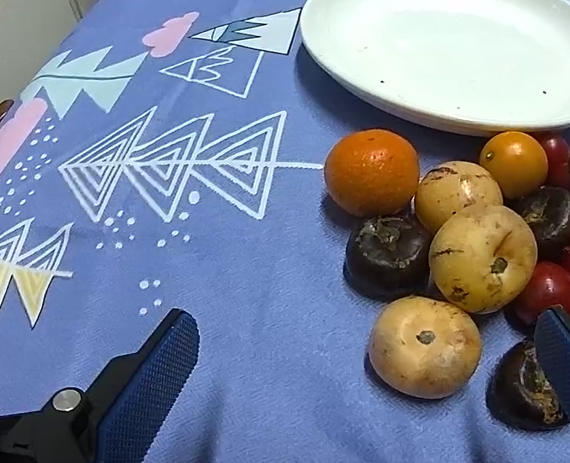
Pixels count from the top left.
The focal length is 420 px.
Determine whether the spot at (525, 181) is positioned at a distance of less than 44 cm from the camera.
yes

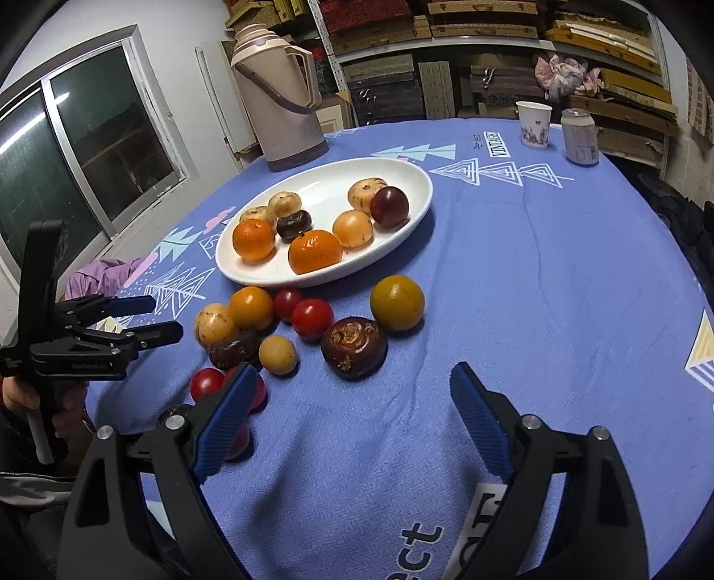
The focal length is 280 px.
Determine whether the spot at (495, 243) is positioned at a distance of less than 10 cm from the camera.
no

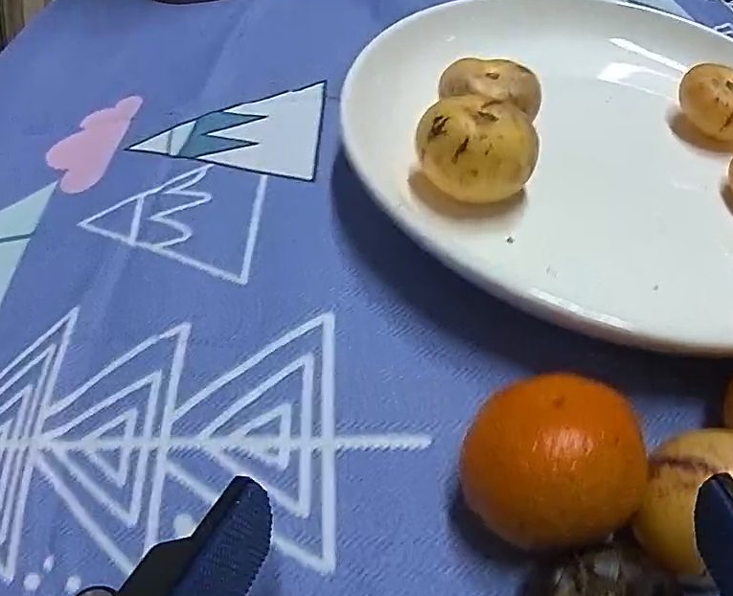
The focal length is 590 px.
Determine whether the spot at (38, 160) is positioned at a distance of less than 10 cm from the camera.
no

